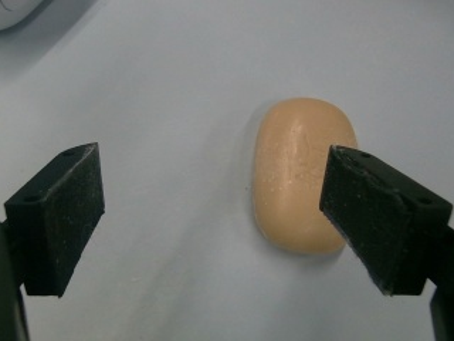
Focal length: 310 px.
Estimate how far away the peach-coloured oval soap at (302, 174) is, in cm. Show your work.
Real size ≈ 9.0 cm
Opposite edges: (293, 250), (311, 99)
Apparent size = √((311 − 293)² + (250 − 99)²) = 152 px
Depth = focal length × real size ÷ apparent size = 310 × 9.0 ÷ 152 = 18.4 cm
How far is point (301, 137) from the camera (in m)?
0.173
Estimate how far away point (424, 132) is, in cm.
19.7
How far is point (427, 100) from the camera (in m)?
0.205
